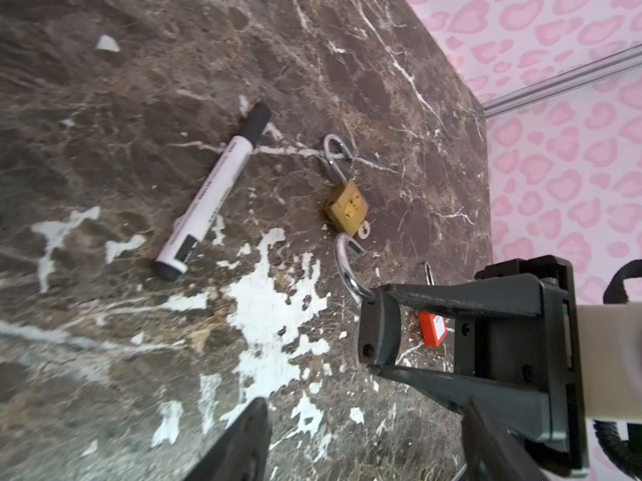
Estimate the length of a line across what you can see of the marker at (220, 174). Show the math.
Actual size ≈ 14.1 cm
Edge pixels: (163, 278), (261, 102)
Size in pixels = √((261 - 163)² + (278 - 102)²) = 201 px
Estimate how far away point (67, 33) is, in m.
0.161
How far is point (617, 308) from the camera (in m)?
0.128
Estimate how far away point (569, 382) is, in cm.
14.3
